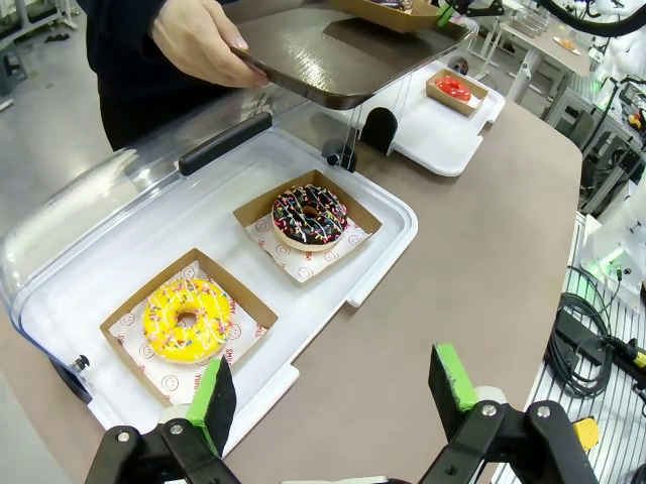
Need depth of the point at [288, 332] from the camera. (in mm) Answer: About 386 millimetres.
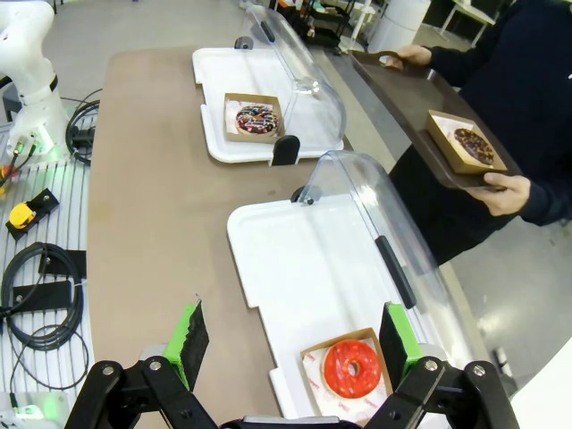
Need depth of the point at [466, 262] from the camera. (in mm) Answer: About 1911 millimetres.
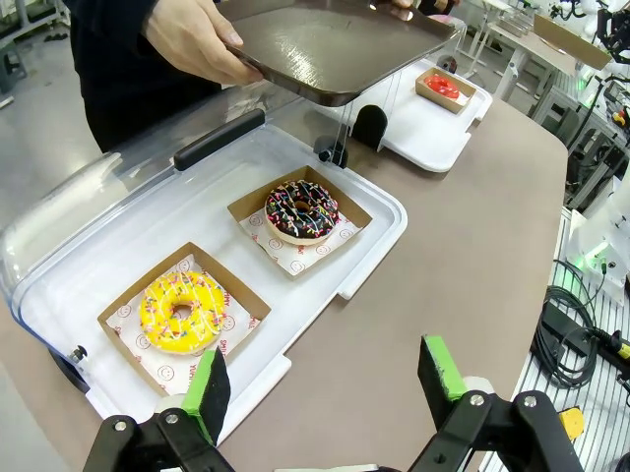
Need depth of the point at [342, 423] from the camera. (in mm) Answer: About 340 millimetres.
